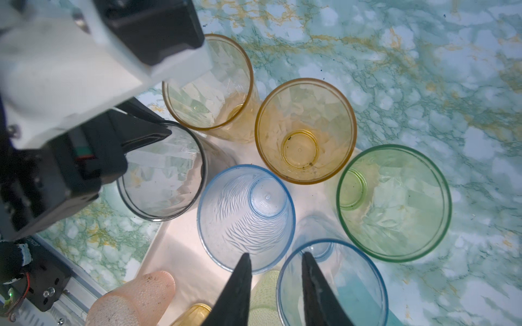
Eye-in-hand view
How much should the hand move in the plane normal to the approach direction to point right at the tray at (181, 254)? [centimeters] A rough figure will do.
left: 15 centimeters; down: 17 centimeters
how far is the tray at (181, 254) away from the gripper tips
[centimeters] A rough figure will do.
27 centimeters
